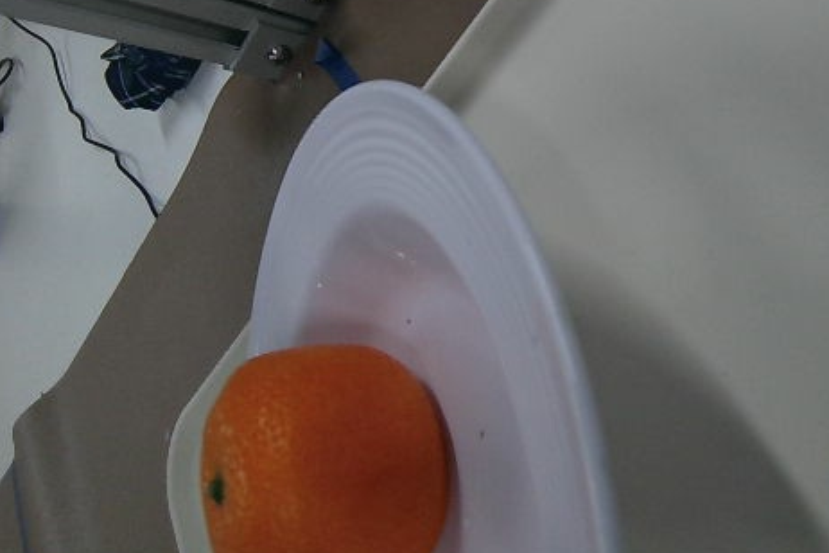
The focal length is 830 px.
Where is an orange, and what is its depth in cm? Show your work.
Position in the image: (325, 474)
Endpoints: (201, 474), (447, 474)
Size in pixels = 447 − 201 = 246 px
Physical size ≈ 5.6 cm
Distance = focal length × physical size / size in pixels = 830 × 5.6 / 246 = 18.9 cm
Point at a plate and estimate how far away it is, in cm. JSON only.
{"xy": [401, 250], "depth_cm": 20.6}
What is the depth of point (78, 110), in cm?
83.2
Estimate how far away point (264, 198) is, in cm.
35.6
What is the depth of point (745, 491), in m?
0.196
